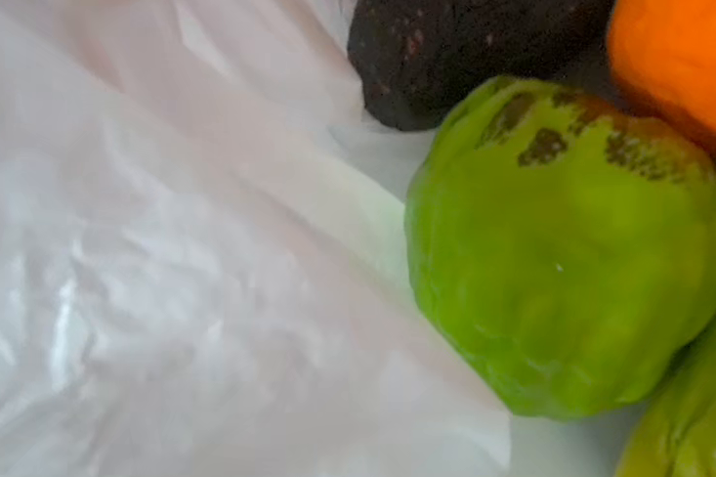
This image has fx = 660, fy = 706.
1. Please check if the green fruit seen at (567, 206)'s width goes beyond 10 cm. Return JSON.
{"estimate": false}
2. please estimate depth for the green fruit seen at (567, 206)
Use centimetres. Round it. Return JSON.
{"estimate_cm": 15}
